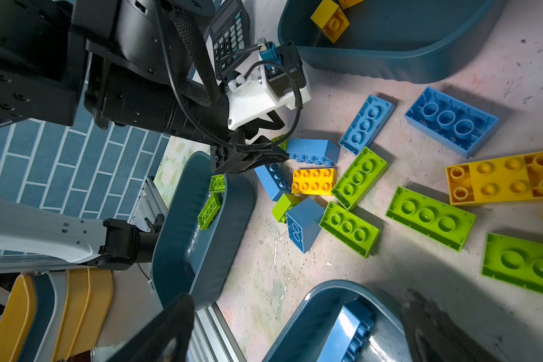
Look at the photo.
**Question:** If you were moving the green brick at (540, 273) instead, would you move it left or right, as the camera sees it, to put it dead centre?
(A) left
(B) right
**Answer:** (A)

**Question:** From the camera's view, is it untrue that the green brick at (540, 273) is not to the right of the yellow brick at (313, 182)?
(A) yes
(B) no
**Answer:** (A)

**Question:** Would it be incorrect to say the yellow brick at (313, 182) sits farther from the lens than the green brick at (540, 273)?
(A) yes
(B) no
**Answer:** (B)

